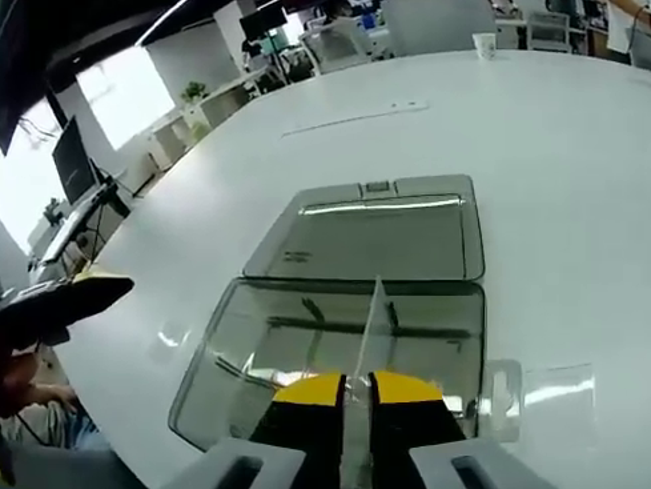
Of the paper cup and the surface at [157, 441], which lies nearer to the camera? Tell me briefly.

Looks like the surface at [157, 441].

Measure the straight-line distance from the surface at [286, 236] to the surface at [171, 341]. Tell me briefly.

Approximately 16.2 centimeters.

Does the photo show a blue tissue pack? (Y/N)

N

